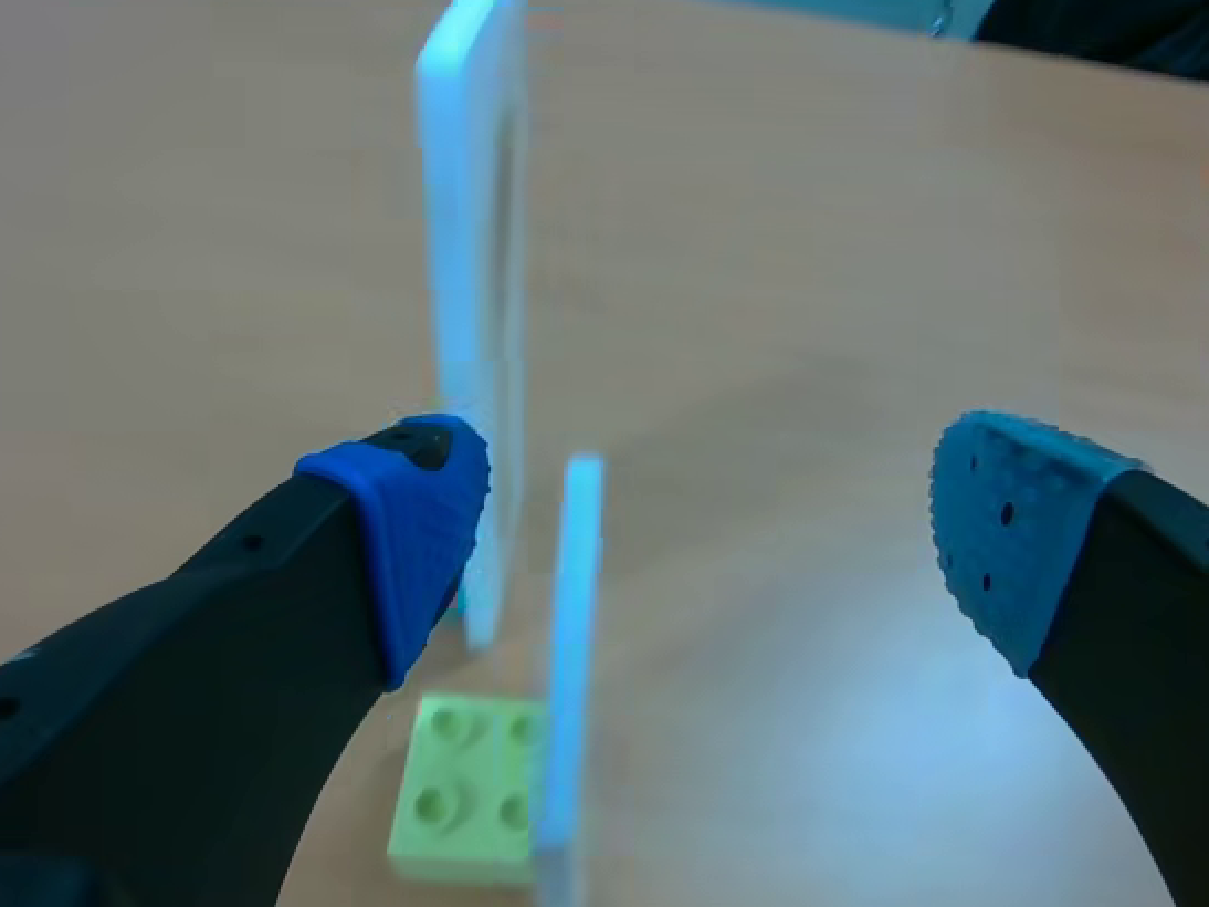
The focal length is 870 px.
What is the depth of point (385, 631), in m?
0.11
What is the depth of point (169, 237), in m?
0.29
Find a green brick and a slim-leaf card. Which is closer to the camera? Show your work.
Green brick: pixel (463, 819), depth ≈ 16.3 cm
Slim-leaf card: pixel (482, 242), depth ≈ 12.8 cm
Comparison: 12.8 < 16.3
Answer: slim-leaf card
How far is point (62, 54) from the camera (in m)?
0.36
